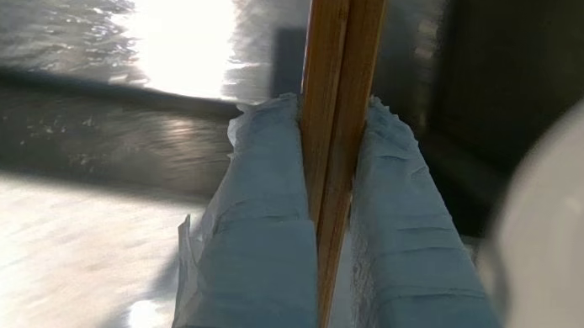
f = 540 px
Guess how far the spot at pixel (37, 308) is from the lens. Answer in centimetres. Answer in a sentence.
The spot at pixel (37, 308) appears at a camera distance of 24.5 cm.
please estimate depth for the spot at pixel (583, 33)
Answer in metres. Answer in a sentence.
The spot at pixel (583, 33) has a depth from the camera of 0.266 m.
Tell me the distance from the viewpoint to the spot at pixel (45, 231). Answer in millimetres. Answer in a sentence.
Measured from the camera, the spot at pixel (45, 231) is 239 mm away.
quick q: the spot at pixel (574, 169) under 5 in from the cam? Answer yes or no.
No
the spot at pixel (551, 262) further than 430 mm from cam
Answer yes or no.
No
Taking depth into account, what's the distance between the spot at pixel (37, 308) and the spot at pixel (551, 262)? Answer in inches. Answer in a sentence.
The distance separating the spot at pixel (37, 308) and the spot at pixel (551, 262) is roughly 9.0 in.
